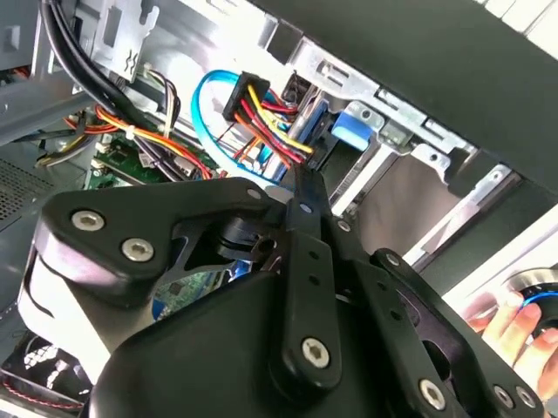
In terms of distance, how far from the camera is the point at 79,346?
6.9 centimetres

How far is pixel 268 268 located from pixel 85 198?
50 mm

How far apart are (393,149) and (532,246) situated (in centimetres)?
28.9

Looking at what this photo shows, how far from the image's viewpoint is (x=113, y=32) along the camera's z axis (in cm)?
23.8

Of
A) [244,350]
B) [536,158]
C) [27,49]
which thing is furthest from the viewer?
[27,49]

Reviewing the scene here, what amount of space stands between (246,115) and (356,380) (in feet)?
0.41

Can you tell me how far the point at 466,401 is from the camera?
0.08 meters

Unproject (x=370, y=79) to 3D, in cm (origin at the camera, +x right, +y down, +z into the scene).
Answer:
(3.4, -4.7, 12.8)

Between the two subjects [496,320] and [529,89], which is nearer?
[529,89]

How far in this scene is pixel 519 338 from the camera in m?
0.34

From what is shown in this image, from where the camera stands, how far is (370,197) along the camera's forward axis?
12.69 inches

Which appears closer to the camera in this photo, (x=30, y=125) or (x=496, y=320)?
(x=30, y=125)

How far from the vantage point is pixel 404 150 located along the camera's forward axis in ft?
0.50

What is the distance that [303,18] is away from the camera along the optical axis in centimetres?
11.8

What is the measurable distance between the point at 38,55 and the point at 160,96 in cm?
12.1

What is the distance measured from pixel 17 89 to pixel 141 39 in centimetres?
8.5

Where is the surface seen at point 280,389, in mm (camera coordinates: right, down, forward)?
(0, 33, 62)

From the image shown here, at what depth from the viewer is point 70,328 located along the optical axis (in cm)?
7.0

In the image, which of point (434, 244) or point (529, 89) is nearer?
point (529, 89)

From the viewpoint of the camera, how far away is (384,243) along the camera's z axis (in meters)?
0.25

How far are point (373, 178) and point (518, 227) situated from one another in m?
0.18

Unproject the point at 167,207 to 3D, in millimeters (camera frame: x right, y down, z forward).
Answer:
(-29, 0, 90)

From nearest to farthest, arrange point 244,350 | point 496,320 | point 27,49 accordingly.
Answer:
point 244,350 < point 27,49 < point 496,320
